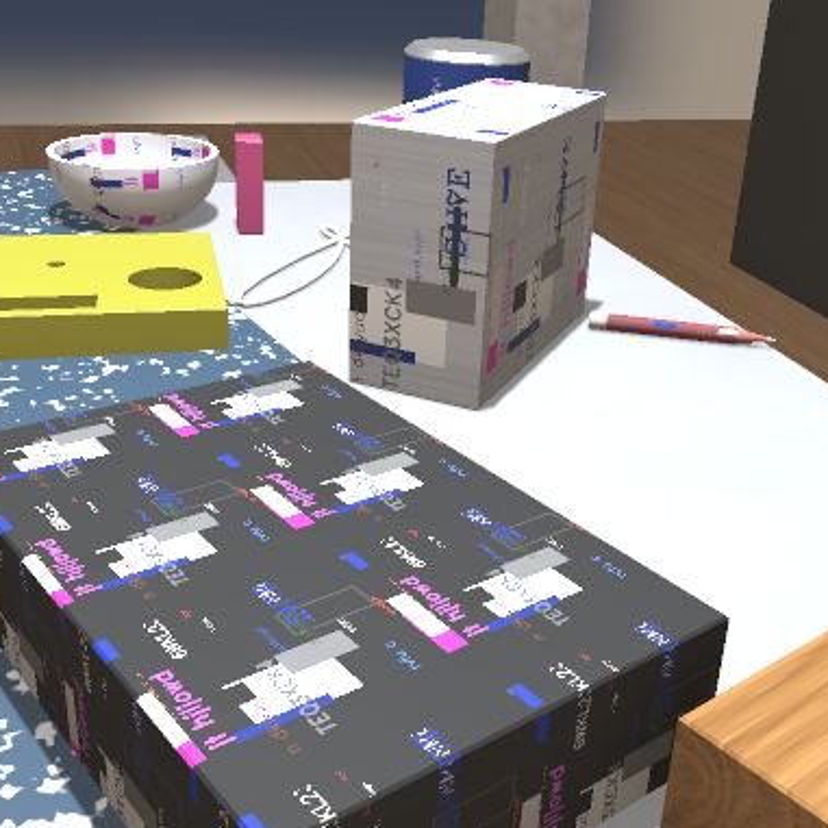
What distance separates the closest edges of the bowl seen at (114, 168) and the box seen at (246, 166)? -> 12 mm.
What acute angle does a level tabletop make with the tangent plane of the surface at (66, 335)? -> 90°.
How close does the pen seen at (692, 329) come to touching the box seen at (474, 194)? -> 8 mm.
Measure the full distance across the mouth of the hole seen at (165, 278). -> 34 mm.
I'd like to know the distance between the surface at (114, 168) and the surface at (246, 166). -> 74 mm.
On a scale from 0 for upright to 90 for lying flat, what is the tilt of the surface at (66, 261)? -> 88°.
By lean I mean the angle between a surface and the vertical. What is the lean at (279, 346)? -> 88°.
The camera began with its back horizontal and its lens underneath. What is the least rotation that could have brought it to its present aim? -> 65°.
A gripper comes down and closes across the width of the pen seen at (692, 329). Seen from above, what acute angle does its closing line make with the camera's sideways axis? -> 79°.
